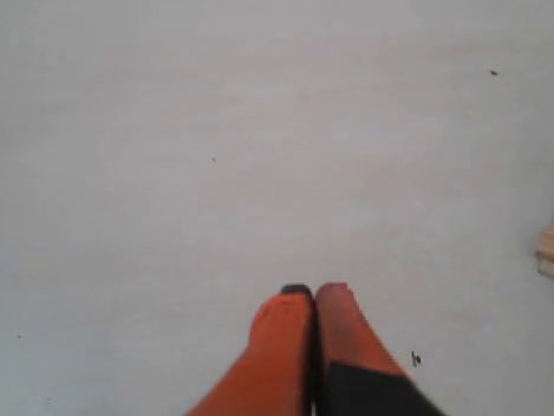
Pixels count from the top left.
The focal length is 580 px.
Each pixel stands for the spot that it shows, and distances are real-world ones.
As the crow flies, the spot at x=44, y=382 to the spot at x=149, y=340 is 5.6 cm.
The spot at x=44, y=382 is at a depth of 32.4 cm.
The vector from the spot at x=504, y=296 to the spot at x=113, y=216 has a length of 24.4 cm.
